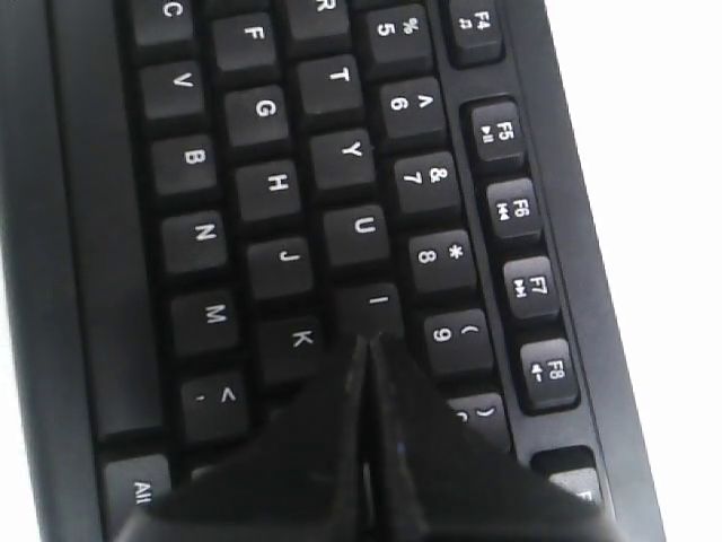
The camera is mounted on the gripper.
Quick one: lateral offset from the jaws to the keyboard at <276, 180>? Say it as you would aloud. Two centimetres to the left.
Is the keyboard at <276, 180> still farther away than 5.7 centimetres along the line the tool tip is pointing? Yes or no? No.
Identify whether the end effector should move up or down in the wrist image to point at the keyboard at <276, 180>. Up.
